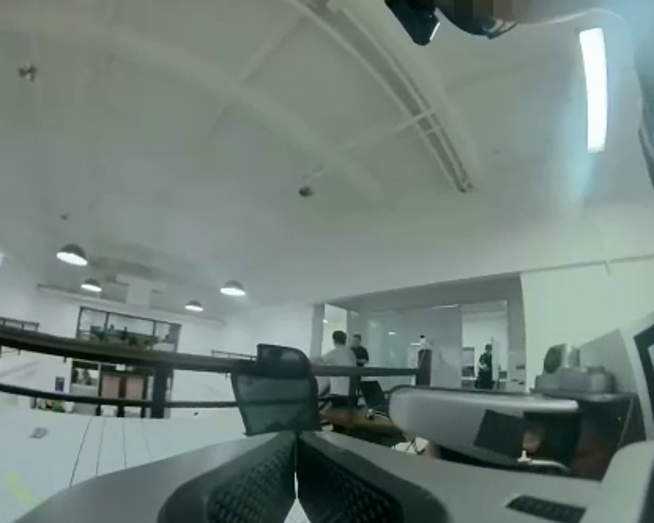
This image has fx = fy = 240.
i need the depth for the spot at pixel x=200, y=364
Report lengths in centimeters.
Around 91 centimeters.
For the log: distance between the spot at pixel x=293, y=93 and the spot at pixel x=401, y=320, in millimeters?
Around 4448 millimeters.
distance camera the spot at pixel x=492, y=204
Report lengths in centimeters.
Around 300 centimeters.
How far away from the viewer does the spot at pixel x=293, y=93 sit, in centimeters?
Around 237 centimeters.
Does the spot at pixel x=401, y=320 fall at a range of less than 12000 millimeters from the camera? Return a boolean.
True
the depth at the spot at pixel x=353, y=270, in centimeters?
Around 404 centimeters.
